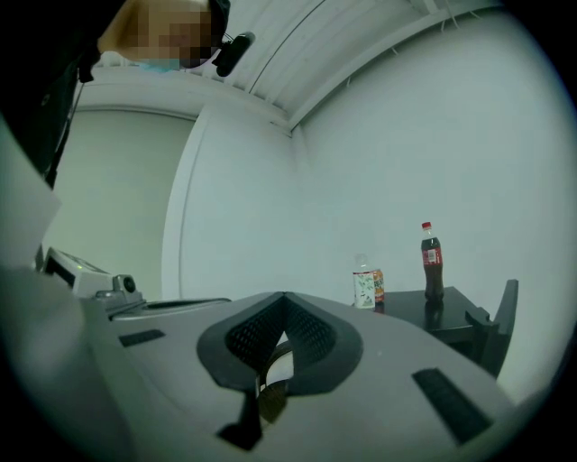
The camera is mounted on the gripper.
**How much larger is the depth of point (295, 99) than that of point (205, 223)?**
0.462 metres.

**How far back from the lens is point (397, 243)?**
0.654 metres.

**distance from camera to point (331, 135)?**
1.074 metres.

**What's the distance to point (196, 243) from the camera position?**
0.684 metres.

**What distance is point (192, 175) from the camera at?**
0.742 metres.

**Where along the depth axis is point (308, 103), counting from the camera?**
1.112 metres.

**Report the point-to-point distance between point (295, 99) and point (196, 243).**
1.715 metres.

